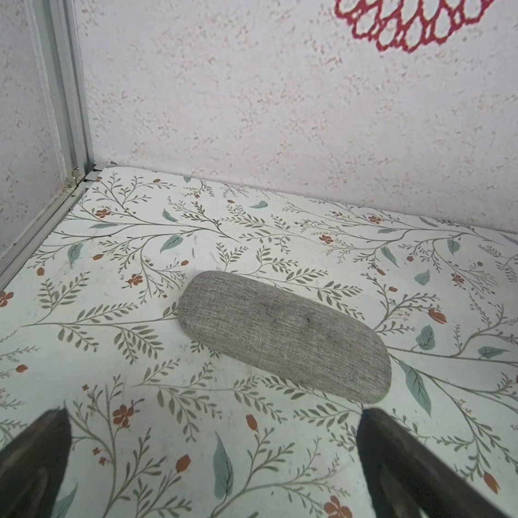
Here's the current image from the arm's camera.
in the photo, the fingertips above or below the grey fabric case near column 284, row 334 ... below
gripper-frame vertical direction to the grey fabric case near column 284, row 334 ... down
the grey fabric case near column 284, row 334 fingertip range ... 129 mm
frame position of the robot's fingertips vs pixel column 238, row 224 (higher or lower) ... lower
